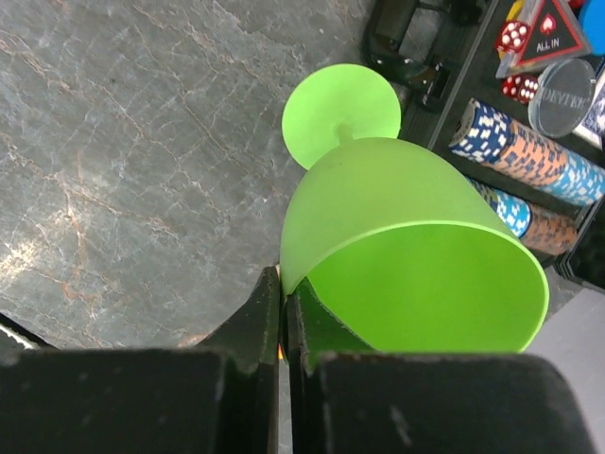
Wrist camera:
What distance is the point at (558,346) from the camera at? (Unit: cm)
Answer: Approx. 54.1 cm
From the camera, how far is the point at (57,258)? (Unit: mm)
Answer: Approx. 275 mm
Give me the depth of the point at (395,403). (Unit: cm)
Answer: Approx. 3.2 cm
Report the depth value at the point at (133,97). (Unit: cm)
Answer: Approx. 25.7 cm
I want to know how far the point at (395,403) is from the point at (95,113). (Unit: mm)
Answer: Approx. 273 mm
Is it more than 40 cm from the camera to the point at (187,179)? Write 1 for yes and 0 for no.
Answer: 0
